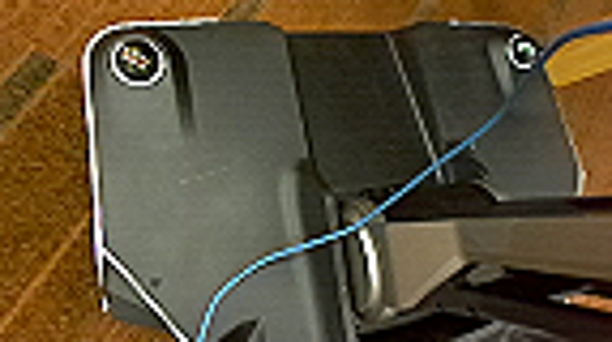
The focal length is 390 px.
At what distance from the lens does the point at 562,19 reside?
3.735 feet

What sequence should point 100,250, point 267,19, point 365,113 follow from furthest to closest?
point 267,19 → point 365,113 → point 100,250

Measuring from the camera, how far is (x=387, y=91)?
0.553 m

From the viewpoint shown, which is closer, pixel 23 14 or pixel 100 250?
pixel 100 250

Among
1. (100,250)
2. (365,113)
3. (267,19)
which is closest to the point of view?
(100,250)

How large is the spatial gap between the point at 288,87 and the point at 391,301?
10.53 inches

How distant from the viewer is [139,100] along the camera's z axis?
41.8 cm

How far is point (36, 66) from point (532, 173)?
0.806 metres

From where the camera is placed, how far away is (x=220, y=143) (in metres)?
0.430

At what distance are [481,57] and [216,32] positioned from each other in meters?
0.395

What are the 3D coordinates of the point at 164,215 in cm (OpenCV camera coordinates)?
(-14.3, 4.6, 39.8)

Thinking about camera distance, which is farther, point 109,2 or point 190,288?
point 109,2

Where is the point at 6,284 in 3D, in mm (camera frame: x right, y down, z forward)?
(-467, 177, 618)

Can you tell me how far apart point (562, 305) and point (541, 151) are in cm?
39.3

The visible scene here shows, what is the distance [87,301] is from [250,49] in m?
0.498

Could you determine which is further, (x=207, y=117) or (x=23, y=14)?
(x=23, y=14)

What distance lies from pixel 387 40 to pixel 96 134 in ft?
1.369

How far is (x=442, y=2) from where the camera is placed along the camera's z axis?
3.257 ft

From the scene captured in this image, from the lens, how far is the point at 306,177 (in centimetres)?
43.0

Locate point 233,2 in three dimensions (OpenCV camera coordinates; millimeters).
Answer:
(-148, -345, 794)

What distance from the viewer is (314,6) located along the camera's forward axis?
855 millimetres

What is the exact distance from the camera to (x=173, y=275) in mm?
385

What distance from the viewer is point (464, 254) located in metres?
0.279
